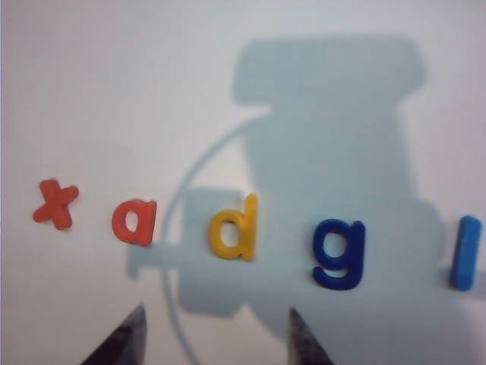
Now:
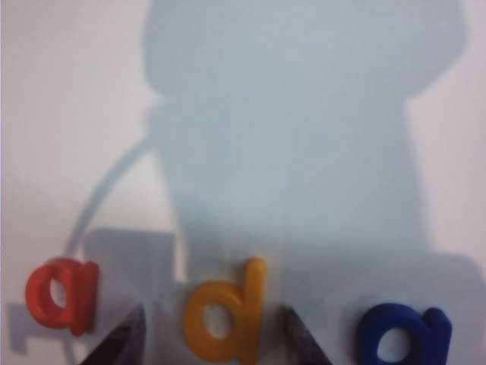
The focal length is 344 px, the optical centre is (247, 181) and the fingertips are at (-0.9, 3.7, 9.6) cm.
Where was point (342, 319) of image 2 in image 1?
[303, 230]
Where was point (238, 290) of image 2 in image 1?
[241, 213]
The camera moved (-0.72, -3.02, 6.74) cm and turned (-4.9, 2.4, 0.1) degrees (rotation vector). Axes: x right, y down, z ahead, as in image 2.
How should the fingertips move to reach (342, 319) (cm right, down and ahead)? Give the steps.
Match in image 1: (303, 230)
Lens distortion: small
Without the rotation = (303, 230) rotated by (4.9, -2.4, -0.1) degrees = (288, 200)
Disparity in y = 200 - 319 = -119 px
Pixels from centre = 200 - 181 = 19 px
Depth = (focal length · move down - pixels from centre · move ahead) / disparity = (344 · (-3.02) - 19 · 6.74) / (-119) = (-1038.88 - 128.06) / (-119) = -1166.94 / (-119) = 9.8 cm
Right of the camera = (x - centre x) · depth / focal length = (342 - 247) · 9.8 / 344 = 2.7 cm
Down from the camera = (y - centre y) · depth / focal length = (319 - 181) · 9.8 / 344 = 3.9 cm
From the fingertips = (right, down, depth) - fingertips = (2.7, 3.9, 9.8) - (-0.9, 3.7, 9.6) = (3.6, 0.2, 0.2) cm
If I closed now, would that point be between the fingertips? maybe
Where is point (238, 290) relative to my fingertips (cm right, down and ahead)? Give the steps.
Match in image 1: (241, 213)
Lens distortion: small
Without the rotation = (241, 213) rotated by (4.9, -2.4, -0.1) degrees = (227, 184)
Disparity in y = 184 - 290 = -106 px
Pixels from centre = 184 - 181 = 3 px
Depth = (focal length · move down - pixels from centre · move ahead) / disparity = (344 · (-3.02) - 3 · 6.74) / (-106) = (-1038.88 - 20.22) / (-106) = -1059.1 / (-106) = 10.0 cm
Right of the camera = (x - centre x) · depth / focal length = (238 - 247) · 10.0 / 344 = -0.3 cm
Down from the camera = (y - centre y) · depth / focal length = (290 - 181) · 10.0 / 344 = 3.2 cm
From the fingertips = (right, down, depth) - fingertips = (-0.3, 3.2, 10.0) - (-0.9, 3.7, 9.6) = (0.6, -0.5, 0.4) cm
If I closed now, would that point be between the fingertips? maybe
